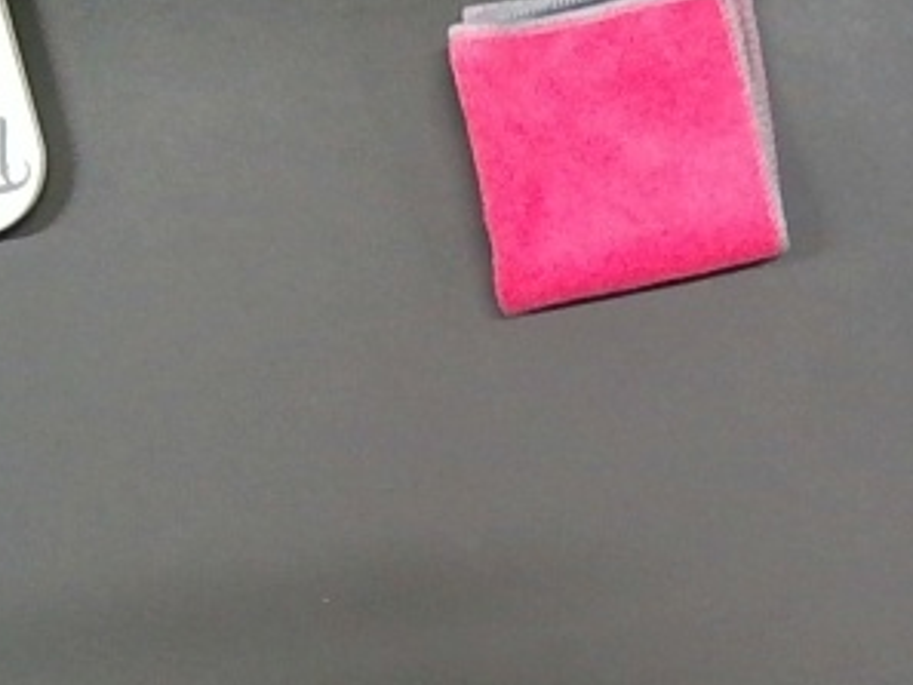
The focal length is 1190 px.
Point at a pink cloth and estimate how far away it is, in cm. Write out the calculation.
Pixel: (622, 148)
Edges: (475, 161), (767, 104)
Size in the image = sqrt((767 - 475)^2 + (161 - 104)^2) = 298 px
True size: about 11.8 cm
Distance = focal length * true size / size in the image = 1190 * 11.8 / 298 = 47.1 cm
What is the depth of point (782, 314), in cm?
50.1
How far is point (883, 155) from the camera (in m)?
0.48
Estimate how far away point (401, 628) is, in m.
0.54
